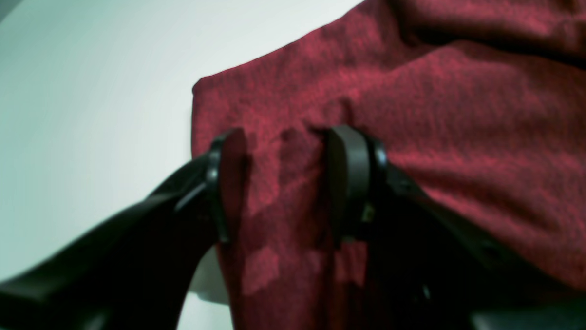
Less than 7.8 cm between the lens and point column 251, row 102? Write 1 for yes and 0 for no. 0
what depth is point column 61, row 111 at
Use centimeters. It's roughly 15.7 cm from the lens.
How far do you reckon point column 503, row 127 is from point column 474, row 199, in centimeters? Approximately 3.0 cm.
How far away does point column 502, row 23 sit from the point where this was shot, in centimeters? Looks like 11.0 cm.
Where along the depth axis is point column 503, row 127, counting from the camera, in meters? About 0.101 m from the camera.
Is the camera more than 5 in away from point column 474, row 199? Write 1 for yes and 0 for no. 0
